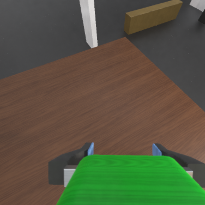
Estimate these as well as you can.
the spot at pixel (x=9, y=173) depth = 21.4cm.
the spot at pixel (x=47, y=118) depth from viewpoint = 26.1cm.
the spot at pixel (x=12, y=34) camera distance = 160.3cm.
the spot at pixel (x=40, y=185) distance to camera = 20.2cm.
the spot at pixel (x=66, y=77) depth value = 31.6cm.
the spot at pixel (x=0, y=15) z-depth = 184.0cm.
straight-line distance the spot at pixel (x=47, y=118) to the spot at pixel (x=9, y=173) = 10.6cm.
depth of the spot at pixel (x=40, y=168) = 21.4cm.
